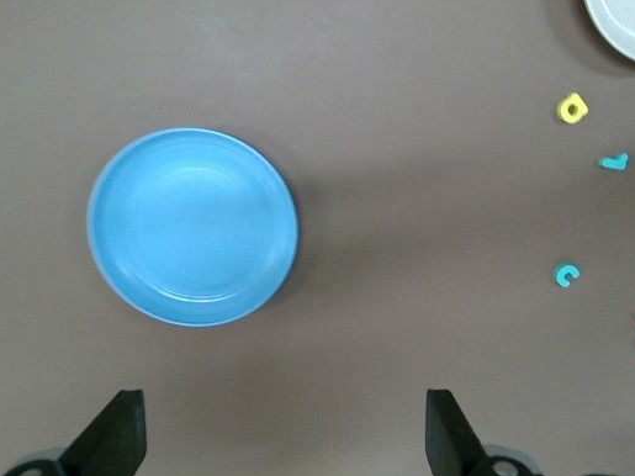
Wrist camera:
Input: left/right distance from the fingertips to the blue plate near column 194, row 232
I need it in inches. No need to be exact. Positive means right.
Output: -4
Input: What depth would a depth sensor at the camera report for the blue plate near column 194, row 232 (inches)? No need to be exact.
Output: 19
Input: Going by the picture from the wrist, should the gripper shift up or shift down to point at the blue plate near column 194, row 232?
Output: up
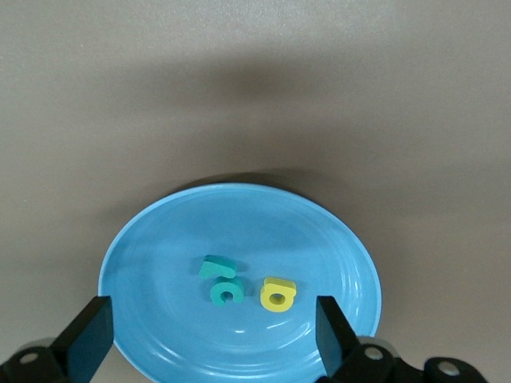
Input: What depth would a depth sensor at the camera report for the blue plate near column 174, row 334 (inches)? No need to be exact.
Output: 11
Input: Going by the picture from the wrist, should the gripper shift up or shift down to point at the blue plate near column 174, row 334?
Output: down
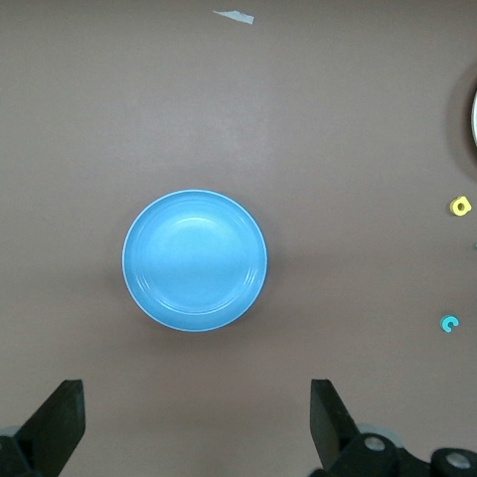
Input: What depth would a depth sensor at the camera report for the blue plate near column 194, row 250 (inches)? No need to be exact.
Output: 21
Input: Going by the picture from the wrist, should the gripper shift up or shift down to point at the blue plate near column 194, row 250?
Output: up
